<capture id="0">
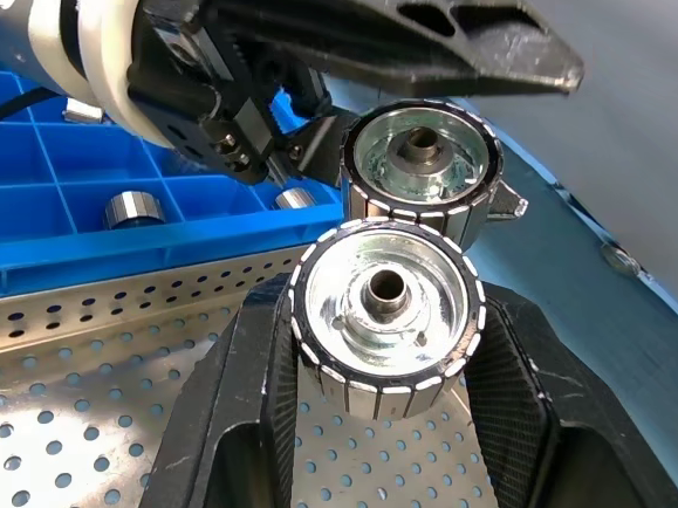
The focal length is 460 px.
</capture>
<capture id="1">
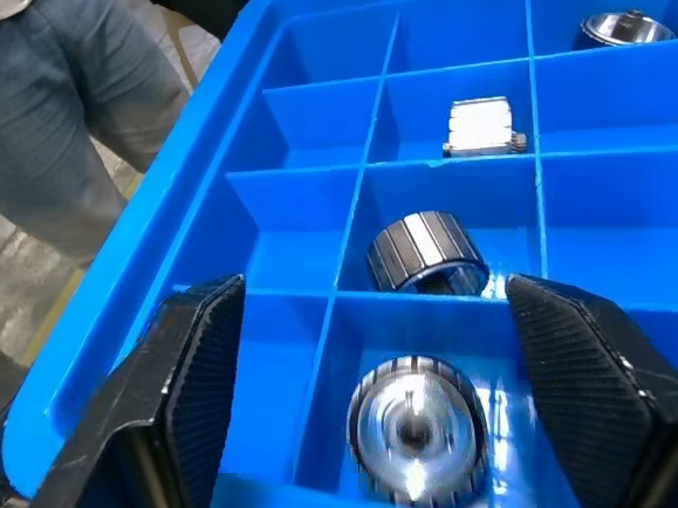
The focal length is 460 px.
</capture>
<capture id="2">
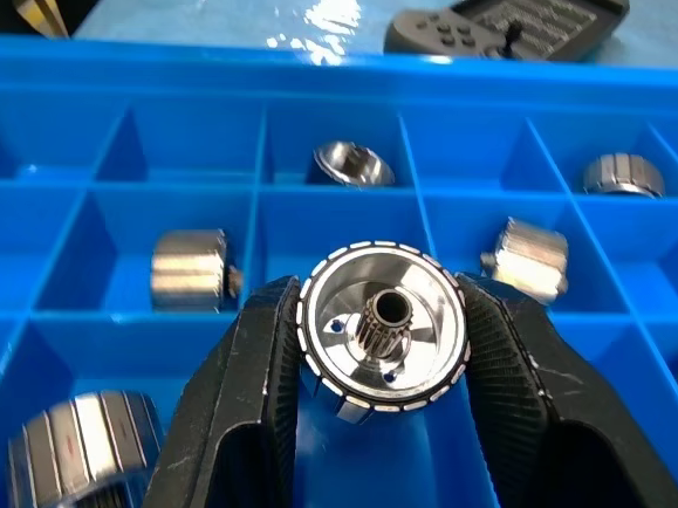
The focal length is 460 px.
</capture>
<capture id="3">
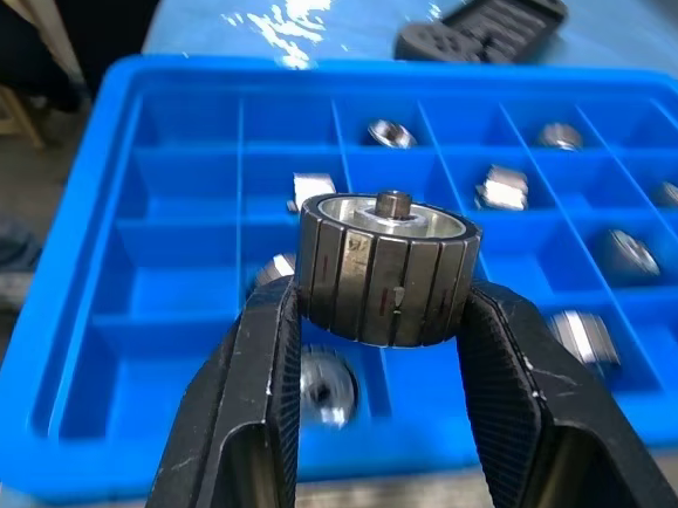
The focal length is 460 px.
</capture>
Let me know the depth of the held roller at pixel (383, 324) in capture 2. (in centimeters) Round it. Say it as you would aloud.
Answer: Eight centimetres
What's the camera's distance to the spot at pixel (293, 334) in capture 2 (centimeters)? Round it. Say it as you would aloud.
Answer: Nine centimetres
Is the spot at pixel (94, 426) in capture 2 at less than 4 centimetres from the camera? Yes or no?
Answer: No
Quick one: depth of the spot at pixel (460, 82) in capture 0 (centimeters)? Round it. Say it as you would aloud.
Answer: Eight centimetres
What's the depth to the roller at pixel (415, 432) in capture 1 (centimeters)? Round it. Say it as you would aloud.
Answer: Eleven centimetres
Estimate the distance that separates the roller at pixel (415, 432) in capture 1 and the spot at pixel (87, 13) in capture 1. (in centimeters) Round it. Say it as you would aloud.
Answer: Sixty-nine centimetres
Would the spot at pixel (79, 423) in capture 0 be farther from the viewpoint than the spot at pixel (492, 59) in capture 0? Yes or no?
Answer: Yes
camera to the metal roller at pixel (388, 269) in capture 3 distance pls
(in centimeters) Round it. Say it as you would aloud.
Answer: Eight centimetres
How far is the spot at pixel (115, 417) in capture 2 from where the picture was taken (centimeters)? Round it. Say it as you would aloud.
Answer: Ten centimetres
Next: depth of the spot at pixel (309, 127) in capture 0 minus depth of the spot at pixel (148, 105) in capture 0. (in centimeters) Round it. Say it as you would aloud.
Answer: Three centimetres
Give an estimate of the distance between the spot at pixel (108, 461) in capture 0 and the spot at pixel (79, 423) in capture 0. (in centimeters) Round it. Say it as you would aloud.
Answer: Two centimetres
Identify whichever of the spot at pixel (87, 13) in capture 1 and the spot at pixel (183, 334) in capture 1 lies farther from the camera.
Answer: The spot at pixel (87, 13) in capture 1
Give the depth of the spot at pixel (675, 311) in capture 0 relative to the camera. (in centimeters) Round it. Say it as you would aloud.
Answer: Fifty-four centimetres
